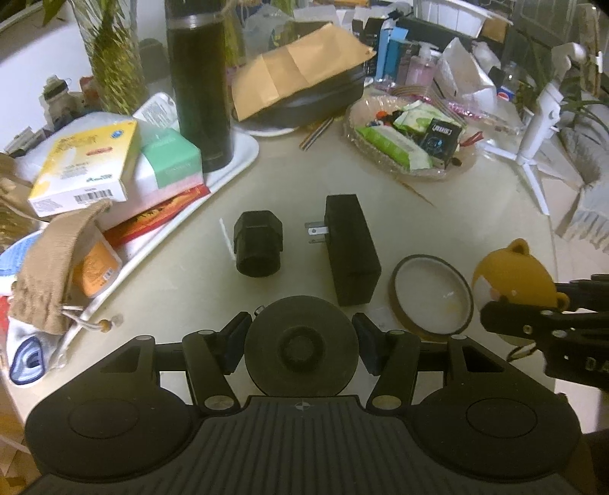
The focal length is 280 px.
**Question:** Which horizontal direction in the image must a gripper holding the dark round disc go to deliver it to the tall black flask, left or right?
**Answer:** left

**Question:** If fog creeps into the image from the top edge, which of the black plug adapter or the brown envelope is swallowed first?
**Answer:** the brown envelope

**Question:** If the photo were cut along a vertical line running between the black plug adapter and the tall black flask, which piece would hold the black plug adapter, the left or right one?
**Answer:** right

**Question:** Dragging both straight at the camera, does the tall black flask reach it after the dark round disc?
**Answer:** yes

